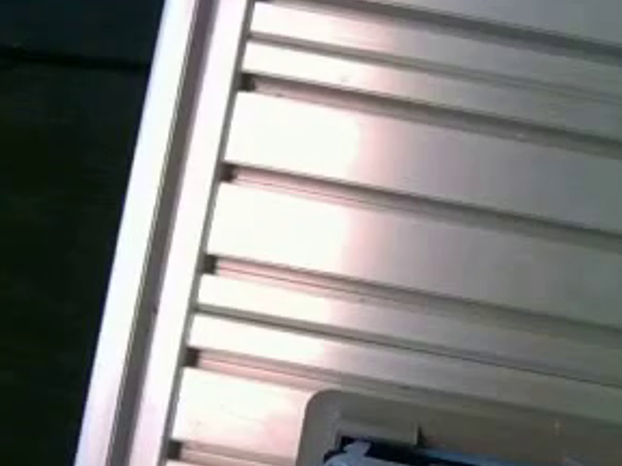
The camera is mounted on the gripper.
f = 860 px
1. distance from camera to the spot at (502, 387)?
34.7 cm
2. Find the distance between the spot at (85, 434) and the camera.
36.7 cm
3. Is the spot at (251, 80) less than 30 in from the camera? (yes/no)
yes
